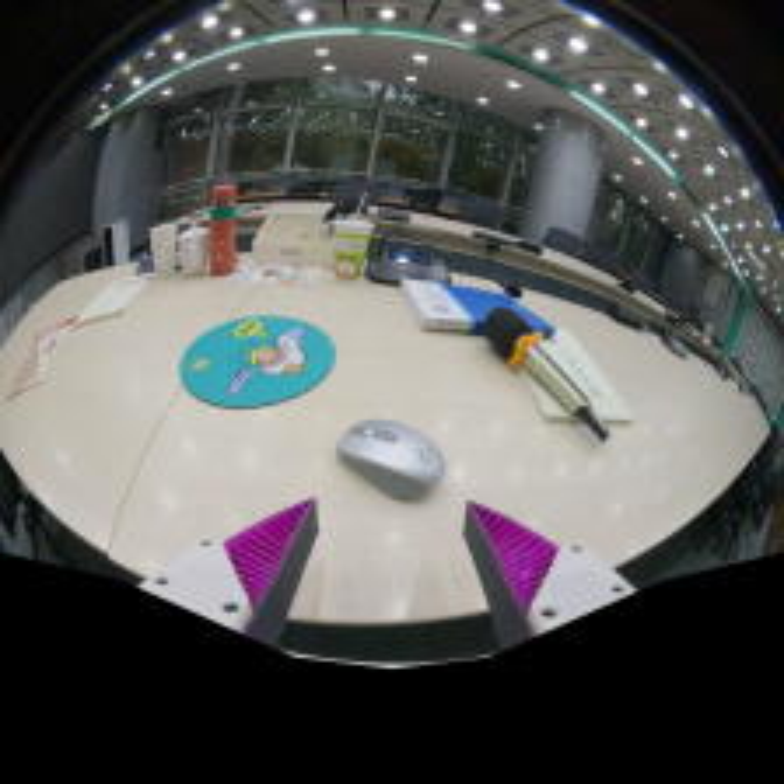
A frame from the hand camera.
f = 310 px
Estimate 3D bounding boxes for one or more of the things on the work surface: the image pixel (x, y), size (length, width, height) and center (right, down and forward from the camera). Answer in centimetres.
- silver computer mouse: [393, 456], [8.9, 5.4, 3.5], [0.0, 6.1, 27.0] cm

